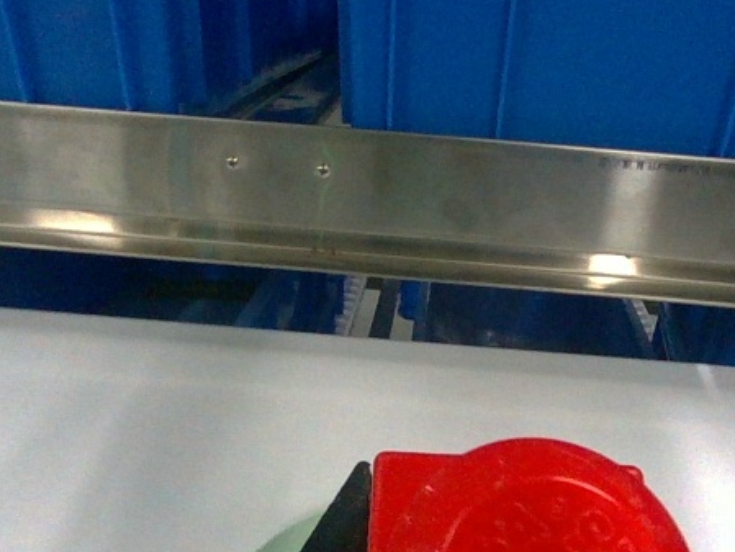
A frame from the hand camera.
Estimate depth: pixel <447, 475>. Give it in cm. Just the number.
7.1
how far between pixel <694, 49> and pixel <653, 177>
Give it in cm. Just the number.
7.2
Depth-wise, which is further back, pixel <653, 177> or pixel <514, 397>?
pixel <514, 397>
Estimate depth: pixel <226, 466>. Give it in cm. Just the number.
41.6
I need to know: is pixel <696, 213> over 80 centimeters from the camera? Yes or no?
no
